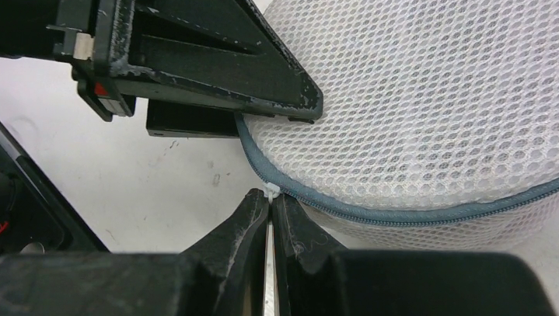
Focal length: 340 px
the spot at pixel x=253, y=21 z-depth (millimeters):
136
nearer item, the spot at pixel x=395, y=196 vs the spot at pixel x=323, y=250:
spot at pixel x=323, y=250
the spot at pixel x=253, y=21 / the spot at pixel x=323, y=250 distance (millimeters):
98
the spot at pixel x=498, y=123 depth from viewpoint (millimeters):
116
